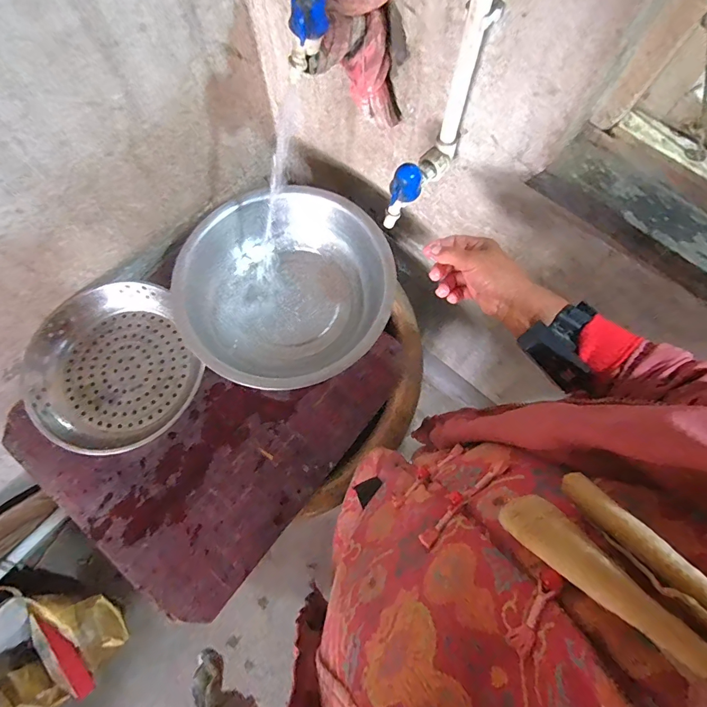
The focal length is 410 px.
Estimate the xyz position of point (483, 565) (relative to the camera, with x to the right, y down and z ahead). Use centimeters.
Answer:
(7.6, 12.4, 24.2)

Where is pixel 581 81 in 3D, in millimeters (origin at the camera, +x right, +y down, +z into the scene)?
(228, -271, 413)

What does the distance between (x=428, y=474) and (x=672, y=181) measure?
1.481ft

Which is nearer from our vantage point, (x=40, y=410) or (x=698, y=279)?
(x=698, y=279)

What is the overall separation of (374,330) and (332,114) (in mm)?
394

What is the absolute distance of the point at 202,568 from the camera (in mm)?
663

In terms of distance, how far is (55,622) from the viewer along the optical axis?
107.6 cm

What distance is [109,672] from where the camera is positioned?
1.190 m

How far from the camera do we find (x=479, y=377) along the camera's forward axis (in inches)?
44.84

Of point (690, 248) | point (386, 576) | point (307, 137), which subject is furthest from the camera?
point (307, 137)

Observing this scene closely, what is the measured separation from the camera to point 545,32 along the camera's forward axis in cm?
40.1

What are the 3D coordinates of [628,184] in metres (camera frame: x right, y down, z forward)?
(0.334, -0.204, 0.501)

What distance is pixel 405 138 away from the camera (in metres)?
0.648

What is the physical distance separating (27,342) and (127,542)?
0.399 metres

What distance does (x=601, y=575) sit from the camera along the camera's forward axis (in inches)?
7.20

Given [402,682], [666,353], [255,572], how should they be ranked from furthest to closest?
[255,572], [666,353], [402,682]

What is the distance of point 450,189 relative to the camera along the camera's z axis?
659mm

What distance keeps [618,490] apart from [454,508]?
0.326ft

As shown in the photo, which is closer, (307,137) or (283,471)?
(283,471)

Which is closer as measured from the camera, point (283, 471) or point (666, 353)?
point (666, 353)

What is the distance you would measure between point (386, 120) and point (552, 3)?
26.4 centimetres

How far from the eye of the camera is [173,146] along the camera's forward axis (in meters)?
0.711

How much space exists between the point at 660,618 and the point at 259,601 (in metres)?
1.350
